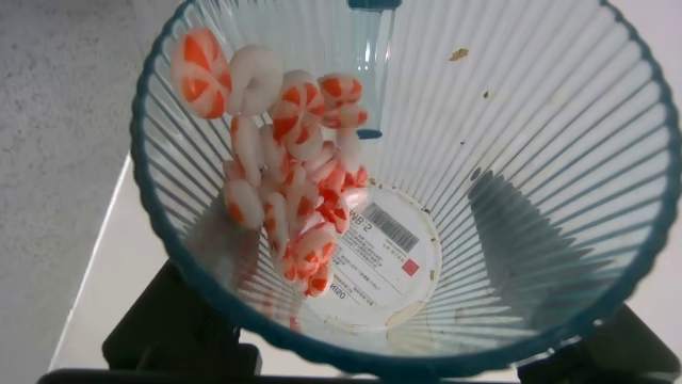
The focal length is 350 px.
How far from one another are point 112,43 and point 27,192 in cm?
14.0

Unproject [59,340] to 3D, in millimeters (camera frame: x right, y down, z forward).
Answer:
(-439, 228, 538)

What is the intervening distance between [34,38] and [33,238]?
0.21 m

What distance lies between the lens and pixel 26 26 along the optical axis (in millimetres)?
193

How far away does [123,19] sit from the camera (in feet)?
0.84

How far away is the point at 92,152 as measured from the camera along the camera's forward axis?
0.32 metres

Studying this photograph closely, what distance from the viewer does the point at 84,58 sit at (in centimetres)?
24.7

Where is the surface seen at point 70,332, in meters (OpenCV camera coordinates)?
(-0.413, 0.210, 0.528)

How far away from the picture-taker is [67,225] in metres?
0.36

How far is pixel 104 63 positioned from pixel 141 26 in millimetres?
43

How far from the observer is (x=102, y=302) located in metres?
0.49

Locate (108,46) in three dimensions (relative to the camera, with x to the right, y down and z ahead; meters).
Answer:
(-0.175, -0.114, 0.260)

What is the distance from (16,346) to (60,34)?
42.7 centimetres

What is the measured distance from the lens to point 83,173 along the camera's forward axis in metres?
0.33

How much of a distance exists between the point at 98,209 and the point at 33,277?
9.2cm

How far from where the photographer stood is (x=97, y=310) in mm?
499

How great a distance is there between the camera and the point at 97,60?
25.9cm
